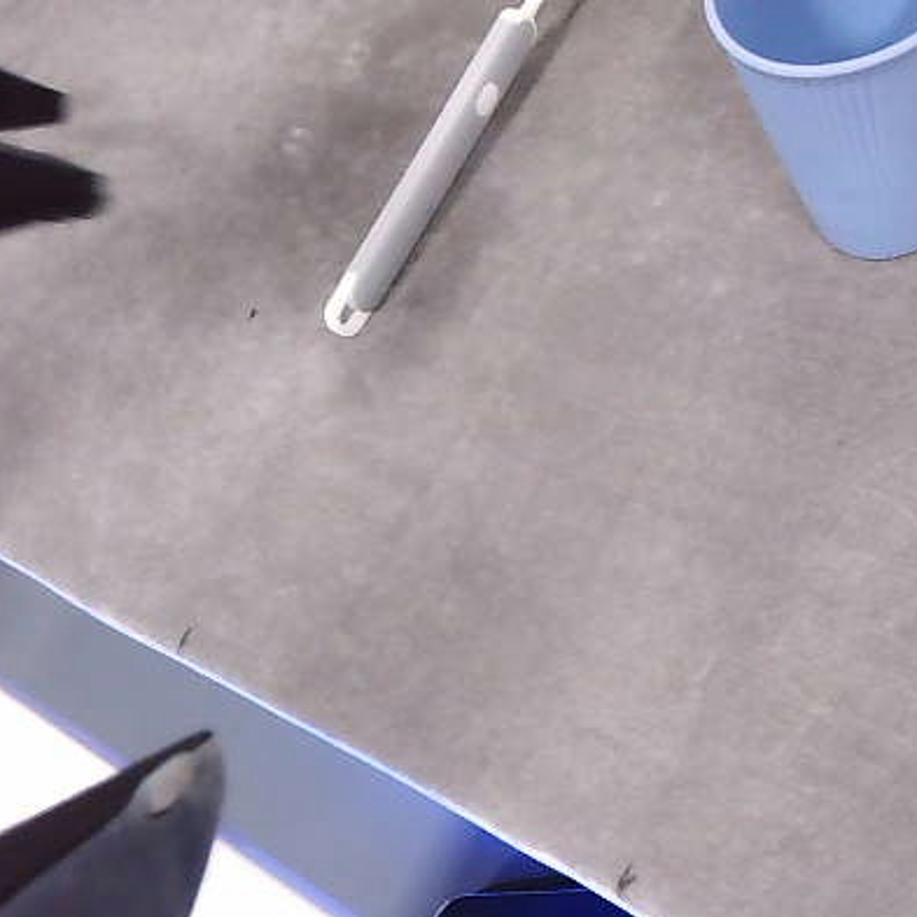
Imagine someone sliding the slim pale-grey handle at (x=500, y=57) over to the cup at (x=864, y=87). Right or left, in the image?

right

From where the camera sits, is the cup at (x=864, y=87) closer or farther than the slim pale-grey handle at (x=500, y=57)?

closer

